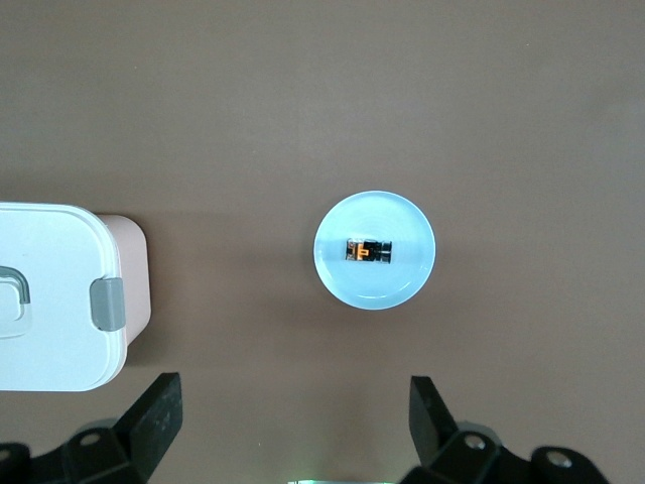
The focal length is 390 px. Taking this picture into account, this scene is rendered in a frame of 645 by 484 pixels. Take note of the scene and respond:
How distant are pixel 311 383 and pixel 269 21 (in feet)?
1.862

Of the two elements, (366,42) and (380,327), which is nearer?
(366,42)

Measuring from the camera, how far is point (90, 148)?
0.601 m

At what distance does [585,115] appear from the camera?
1.874 feet

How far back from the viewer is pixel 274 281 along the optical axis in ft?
2.056

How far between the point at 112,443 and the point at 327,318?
53.4cm

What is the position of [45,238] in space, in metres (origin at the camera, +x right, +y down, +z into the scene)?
(-0.334, -0.006, 0.461)

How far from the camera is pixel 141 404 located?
0.125 metres

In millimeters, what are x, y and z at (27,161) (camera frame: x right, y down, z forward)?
(-467, -129, 607)

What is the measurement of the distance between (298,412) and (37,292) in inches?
16.79

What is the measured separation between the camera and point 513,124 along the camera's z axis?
576mm

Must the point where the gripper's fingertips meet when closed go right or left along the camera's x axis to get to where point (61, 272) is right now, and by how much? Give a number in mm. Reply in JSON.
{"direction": "left", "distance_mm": 308}

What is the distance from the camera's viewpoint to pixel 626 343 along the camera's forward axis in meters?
0.626

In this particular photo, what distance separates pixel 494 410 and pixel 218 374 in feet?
1.536

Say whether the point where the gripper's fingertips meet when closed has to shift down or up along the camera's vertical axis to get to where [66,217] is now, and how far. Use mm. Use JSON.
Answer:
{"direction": "up", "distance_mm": 91}

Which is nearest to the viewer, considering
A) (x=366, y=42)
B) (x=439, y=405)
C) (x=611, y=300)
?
(x=439, y=405)

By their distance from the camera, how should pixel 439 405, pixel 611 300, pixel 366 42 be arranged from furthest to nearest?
pixel 611 300
pixel 366 42
pixel 439 405

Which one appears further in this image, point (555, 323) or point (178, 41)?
point (555, 323)

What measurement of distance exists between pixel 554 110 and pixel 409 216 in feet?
0.863

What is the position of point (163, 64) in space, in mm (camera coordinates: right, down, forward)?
(-241, -268, 578)

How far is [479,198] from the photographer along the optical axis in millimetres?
595

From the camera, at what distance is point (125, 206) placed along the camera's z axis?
0.613 meters

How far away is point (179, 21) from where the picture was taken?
1.861 feet

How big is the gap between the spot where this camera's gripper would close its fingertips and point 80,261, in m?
0.416

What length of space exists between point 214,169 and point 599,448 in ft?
2.583

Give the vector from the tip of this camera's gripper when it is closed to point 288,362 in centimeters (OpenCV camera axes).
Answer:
(-4.9, 13.8, 48.4)
